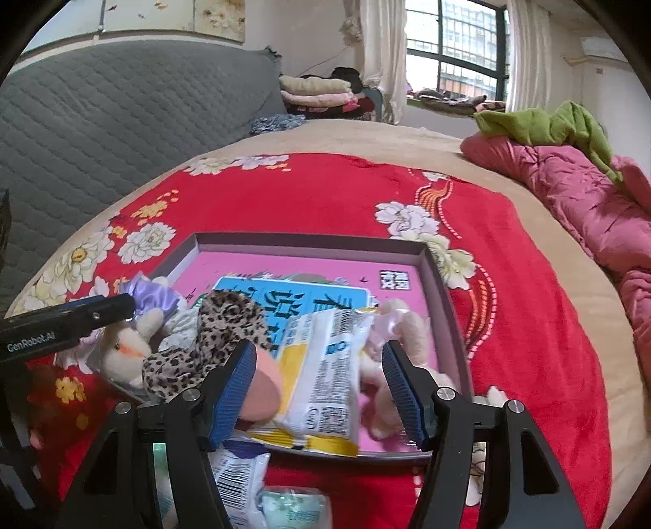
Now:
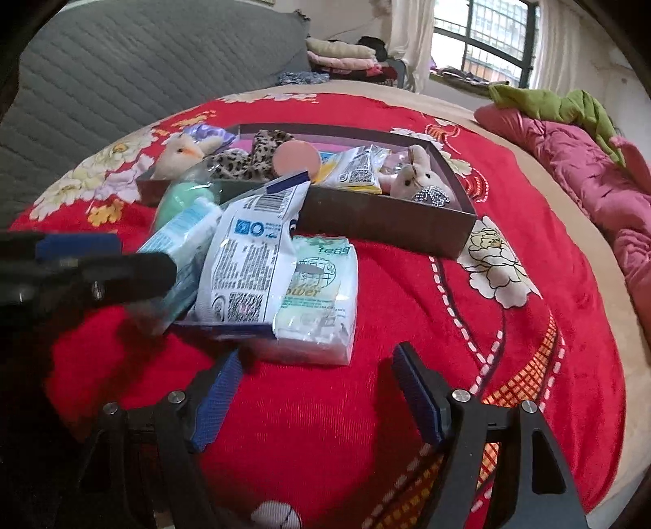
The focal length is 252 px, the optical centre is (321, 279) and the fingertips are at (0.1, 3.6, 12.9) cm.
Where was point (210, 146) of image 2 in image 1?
[151, 325]
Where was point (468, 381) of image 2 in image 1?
out of view
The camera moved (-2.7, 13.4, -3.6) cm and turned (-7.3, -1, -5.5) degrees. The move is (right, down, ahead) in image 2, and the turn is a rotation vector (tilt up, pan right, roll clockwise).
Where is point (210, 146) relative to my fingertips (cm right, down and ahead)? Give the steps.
Same point in image 1: (151, 325)
Lens distortion: too large to triangulate
Estimated depth ~ 20.4 cm
Right of the camera ~ -10.7 cm
Down from the camera ~ -12.9 cm
From the fingertips = (right, down, depth) - fingertips = (-10.7, -12.9, 20.4) - (0.1, 3.6, 12.9) = (-10.8, -16.5, 7.5) cm
Between the fingers? no
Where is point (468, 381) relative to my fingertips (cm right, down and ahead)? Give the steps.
Same point in image 1: out of view, so can't triangulate
Estimated depth ~ 10.9 cm
Right of the camera ~ 7.9 cm
Down from the camera ~ 5.4 cm
From the fingertips = (right, down, depth) - fingertips = (7.9, 5.4, 10.9) - (0.1, 3.6, 12.9) = (7.8, 1.8, -2.0) cm
Between the fingers? no
